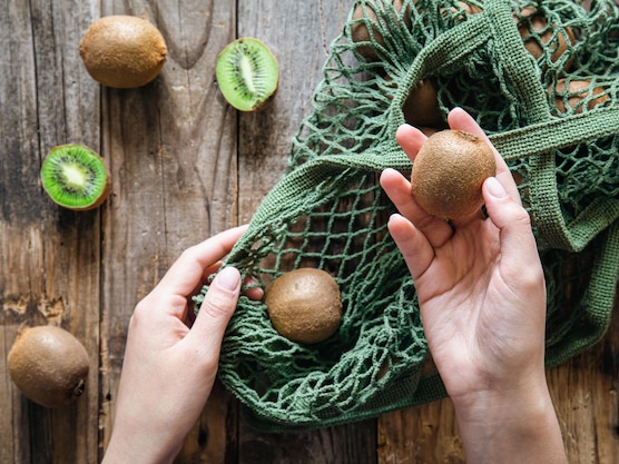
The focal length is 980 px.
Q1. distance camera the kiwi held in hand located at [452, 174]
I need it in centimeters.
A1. roughly 60.6 centimeters

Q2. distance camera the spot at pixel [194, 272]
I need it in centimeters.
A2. roughly 70.1 centimeters

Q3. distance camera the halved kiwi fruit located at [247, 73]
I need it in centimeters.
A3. roughly 73.7 centimeters

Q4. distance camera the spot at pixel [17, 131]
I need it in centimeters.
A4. roughly 75.3 centimeters

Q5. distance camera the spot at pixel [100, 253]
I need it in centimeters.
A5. roughly 75.3 centimeters

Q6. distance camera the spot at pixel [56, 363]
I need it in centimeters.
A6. roughly 70.6 centimeters

